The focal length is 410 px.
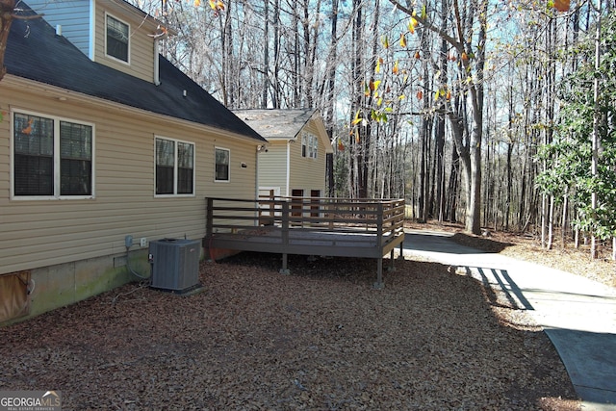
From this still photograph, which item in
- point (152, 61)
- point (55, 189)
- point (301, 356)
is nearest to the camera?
point (301, 356)

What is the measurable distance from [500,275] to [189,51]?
62.0 feet

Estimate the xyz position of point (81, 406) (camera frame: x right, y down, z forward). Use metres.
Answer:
(-1.85, 1.64, 3.38)

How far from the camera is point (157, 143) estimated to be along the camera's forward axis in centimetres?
814

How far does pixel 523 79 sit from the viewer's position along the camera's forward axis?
2003 cm

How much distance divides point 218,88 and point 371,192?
13164mm

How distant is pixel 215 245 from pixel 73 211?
12.2 ft

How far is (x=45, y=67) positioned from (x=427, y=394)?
647 cm

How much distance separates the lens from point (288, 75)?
26391mm

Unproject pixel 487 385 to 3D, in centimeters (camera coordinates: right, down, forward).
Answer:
(188, 189, 435)

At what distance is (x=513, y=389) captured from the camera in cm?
431

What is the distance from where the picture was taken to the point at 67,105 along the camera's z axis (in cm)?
608

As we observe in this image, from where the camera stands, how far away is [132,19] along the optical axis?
8531 millimetres

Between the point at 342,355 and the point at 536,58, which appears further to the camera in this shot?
the point at 536,58

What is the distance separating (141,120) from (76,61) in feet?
4.55

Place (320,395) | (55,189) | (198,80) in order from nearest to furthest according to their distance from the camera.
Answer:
(320,395), (55,189), (198,80)

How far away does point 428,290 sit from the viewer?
28.8ft

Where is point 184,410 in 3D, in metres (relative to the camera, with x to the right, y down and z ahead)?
(-1.03, 1.70, 3.44)

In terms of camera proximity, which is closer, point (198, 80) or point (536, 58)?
point (536, 58)

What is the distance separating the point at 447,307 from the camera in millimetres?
7477

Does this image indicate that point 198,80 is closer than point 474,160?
No

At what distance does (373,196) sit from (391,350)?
25.1 m

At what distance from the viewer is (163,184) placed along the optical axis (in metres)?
8.36
